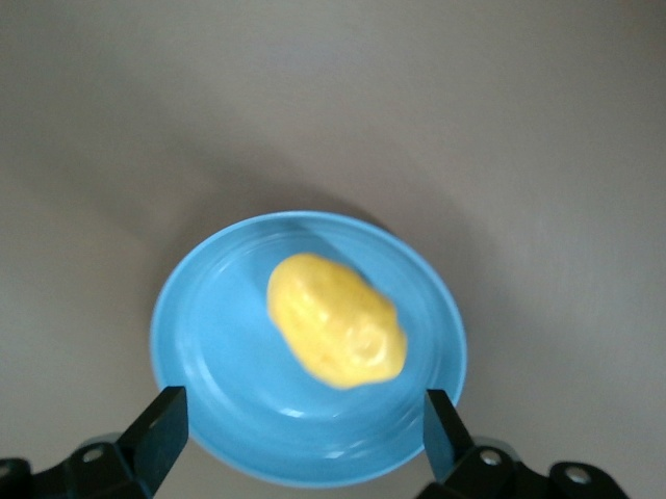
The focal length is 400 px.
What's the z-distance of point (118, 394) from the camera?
11.8 in

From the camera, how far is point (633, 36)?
8.4 in

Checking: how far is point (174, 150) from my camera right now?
9.6 in

